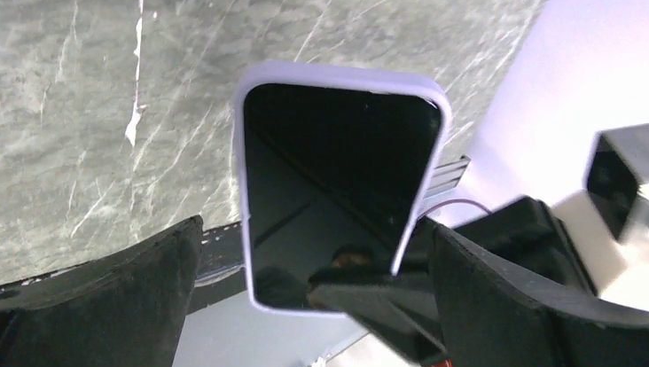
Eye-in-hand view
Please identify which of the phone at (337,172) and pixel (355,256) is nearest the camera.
phone at (337,172)
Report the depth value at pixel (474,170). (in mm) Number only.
760
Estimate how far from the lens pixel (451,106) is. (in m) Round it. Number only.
0.57
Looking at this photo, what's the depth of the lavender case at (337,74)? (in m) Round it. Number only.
0.12
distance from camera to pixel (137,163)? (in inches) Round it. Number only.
11
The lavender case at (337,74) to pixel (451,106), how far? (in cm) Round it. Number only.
50
